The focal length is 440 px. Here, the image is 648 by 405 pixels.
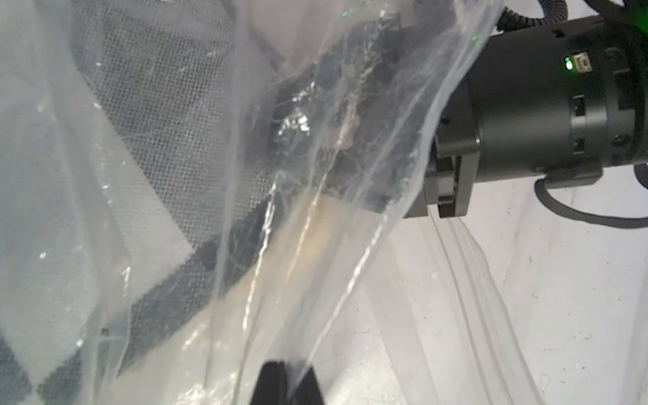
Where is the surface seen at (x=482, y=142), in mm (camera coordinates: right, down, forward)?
(57, -21, 161)

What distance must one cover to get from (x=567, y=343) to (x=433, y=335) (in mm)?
108

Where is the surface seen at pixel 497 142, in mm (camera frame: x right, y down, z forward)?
(62, -21, 161)

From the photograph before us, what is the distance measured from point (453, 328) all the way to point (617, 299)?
0.469 feet

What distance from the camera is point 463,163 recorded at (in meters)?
0.164

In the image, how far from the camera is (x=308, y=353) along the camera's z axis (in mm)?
203

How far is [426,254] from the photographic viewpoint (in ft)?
0.967

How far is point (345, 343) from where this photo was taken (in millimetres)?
274

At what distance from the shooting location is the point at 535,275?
325 mm

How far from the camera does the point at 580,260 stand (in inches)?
13.37

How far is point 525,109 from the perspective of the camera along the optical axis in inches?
6.18

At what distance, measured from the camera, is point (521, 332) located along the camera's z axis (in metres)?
0.318

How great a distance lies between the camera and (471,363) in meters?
0.303

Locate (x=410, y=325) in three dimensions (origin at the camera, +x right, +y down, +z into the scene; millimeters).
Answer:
(52, 69, 287)
